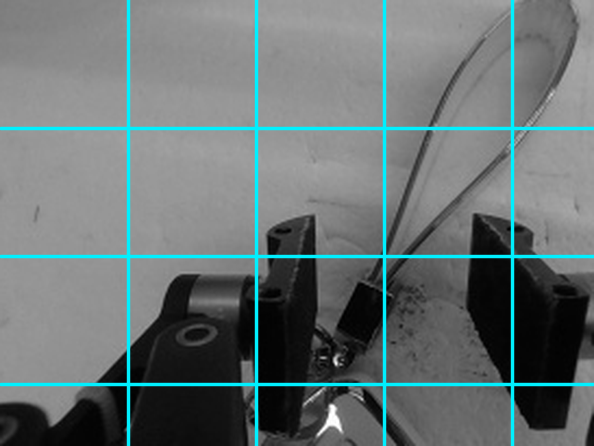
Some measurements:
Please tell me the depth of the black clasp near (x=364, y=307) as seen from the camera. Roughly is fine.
The black clasp near (x=364, y=307) sits about 10 cm away.

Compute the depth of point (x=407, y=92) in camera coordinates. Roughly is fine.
Roughly 12 cm from the viewpoint.

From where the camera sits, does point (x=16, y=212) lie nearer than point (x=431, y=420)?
no

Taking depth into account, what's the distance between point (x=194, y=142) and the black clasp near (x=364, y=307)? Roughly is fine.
Close to 7 cm.

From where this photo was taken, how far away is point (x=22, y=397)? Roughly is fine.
14 cm.

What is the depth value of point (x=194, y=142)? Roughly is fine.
Roughly 14 cm.

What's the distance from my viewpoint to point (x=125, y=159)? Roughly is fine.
Maybe 14 cm.

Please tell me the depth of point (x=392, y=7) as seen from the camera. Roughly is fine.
Looks like 13 cm.

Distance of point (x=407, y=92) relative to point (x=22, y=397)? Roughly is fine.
The distance is about 14 cm.

